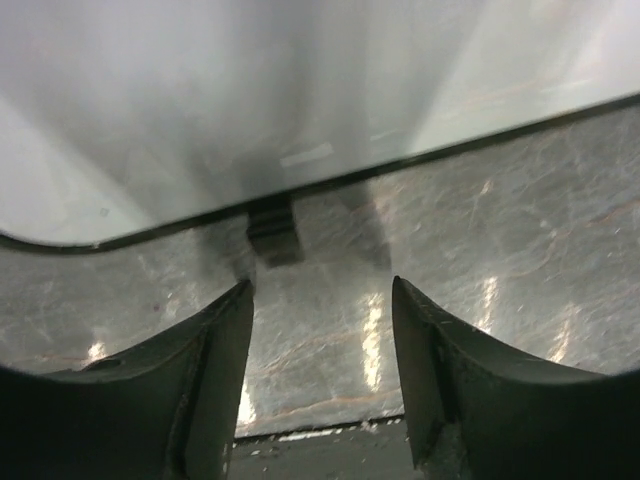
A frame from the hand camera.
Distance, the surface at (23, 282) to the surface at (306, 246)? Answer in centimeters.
10.1
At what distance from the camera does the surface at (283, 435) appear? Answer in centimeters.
19.9
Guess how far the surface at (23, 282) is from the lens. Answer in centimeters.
13.8
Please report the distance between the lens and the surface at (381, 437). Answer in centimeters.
20.9
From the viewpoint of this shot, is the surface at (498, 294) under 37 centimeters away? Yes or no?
Yes
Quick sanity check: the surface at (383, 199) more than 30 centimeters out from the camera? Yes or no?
No
